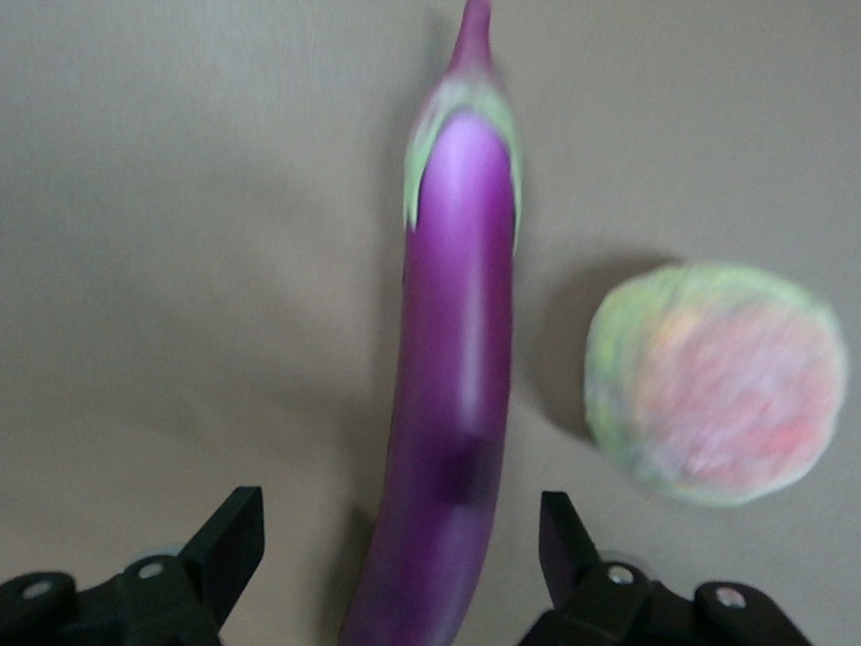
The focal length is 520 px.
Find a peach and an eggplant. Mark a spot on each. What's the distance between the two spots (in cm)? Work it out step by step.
Peach: pixel (713, 385), depth ≈ 13.7 cm
Eggplant: pixel (454, 362), depth ≈ 15.0 cm
Offset in the image plane ≈ 6.8 cm
Depth offset = 15.0 - 13.7 = 1.3 cm
Distance = √(offset in the image plane² + depth offset²) = √(6.8² + 1.3²) = 6.9 cm
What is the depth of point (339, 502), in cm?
20.0
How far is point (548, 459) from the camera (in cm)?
20.2
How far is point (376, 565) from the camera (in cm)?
16.9
